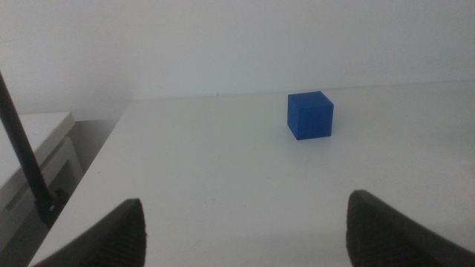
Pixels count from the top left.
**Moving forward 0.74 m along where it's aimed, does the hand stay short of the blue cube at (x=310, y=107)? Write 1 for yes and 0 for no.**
0

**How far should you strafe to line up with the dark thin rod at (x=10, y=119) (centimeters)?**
It comes to 28.5 cm left.

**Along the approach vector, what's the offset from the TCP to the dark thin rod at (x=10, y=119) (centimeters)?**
29.8 cm from the fingertips.

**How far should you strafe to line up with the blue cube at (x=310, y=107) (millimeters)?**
Looks like 96 mm right.

